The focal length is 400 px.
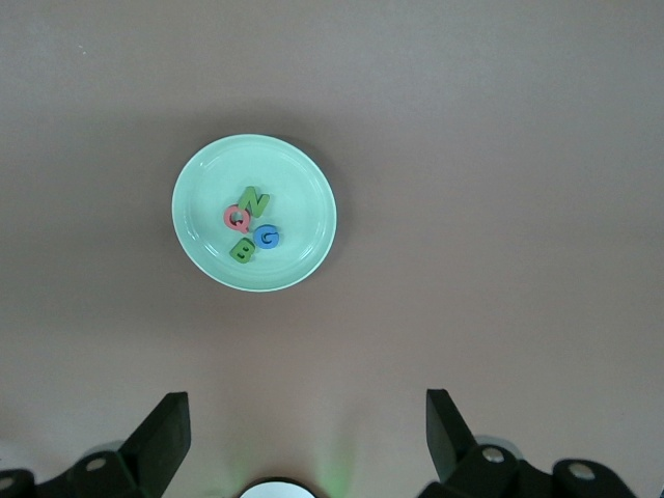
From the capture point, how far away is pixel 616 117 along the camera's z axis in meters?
0.47

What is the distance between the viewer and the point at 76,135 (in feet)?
1.54

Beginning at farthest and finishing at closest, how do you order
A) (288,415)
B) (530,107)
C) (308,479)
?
(308,479) > (288,415) > (530,107)

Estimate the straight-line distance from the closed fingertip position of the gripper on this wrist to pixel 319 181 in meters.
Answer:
0.35

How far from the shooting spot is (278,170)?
0.48 m

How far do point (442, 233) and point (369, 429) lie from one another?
1.116ft

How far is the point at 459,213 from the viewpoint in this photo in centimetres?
50.9

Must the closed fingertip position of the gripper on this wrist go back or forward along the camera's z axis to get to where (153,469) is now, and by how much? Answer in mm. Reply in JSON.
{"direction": "back", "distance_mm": 45}

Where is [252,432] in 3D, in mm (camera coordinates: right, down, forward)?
(-131, 291, 641)

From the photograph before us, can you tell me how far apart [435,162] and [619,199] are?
24.4cm

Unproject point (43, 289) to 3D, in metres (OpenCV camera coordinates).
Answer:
(-0.400, 0.054, 0.545)

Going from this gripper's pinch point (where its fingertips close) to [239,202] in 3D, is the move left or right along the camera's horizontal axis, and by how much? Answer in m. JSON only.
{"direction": "left", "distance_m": 0.106}

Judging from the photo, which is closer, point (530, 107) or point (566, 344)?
point (530, 107)

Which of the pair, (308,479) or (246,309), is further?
(308,479)

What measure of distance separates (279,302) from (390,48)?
1.130ft

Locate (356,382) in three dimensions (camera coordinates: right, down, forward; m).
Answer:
(0.033, 0.199, 0.606)

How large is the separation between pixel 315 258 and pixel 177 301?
0.21m

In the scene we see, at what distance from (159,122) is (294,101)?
160 mm

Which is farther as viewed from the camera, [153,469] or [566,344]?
[566,344]

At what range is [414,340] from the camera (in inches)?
22.78

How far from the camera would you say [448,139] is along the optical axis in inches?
18.72

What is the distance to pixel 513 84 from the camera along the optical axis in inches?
17.85

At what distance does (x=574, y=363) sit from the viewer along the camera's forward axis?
59.6cm

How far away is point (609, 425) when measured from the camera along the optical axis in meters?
0.64

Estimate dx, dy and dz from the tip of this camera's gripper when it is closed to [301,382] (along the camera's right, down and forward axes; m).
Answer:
(-0.039, 0.139, 0.441)

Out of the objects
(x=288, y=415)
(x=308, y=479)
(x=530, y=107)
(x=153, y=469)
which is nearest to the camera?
(x=153, y=469)

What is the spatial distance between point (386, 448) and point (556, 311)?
0.34 m
